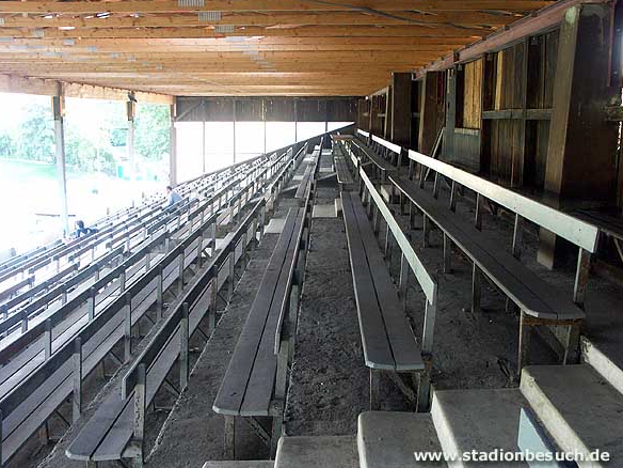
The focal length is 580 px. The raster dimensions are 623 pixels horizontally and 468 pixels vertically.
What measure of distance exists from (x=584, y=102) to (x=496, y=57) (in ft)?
9.34

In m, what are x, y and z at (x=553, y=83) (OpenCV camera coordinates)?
(1.92, -1.19, 4.62)

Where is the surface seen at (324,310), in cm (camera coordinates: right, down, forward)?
(9, 53, 407)

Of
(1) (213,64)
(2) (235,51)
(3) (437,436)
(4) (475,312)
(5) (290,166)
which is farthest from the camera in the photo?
(5) (290,166)

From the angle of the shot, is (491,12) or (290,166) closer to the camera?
(491,12)

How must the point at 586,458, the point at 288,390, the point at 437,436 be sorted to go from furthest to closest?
the point at 288,390 > the point at 437,436 > the point at 586,458

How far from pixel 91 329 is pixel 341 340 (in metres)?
1.56

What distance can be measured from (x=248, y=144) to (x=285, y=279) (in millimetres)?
20281

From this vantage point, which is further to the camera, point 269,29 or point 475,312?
point 269,29

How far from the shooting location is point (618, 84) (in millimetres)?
3530

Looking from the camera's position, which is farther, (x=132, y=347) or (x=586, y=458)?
(x=132, y=347)

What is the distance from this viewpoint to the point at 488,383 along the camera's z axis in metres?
2.67

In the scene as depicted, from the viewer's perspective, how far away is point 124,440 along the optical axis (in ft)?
9.53

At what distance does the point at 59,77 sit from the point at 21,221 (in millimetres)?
11621

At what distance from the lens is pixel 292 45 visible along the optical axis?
298 inches

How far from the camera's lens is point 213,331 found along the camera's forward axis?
4.68 meters

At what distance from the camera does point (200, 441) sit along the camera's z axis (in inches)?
120

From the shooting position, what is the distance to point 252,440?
3036mm

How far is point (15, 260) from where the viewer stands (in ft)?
27.9

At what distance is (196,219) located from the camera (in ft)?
39.4

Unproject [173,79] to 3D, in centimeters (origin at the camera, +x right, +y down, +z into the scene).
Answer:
(-316, -353, 1334)

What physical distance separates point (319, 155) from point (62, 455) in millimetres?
12419

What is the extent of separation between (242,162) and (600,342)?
18.1m
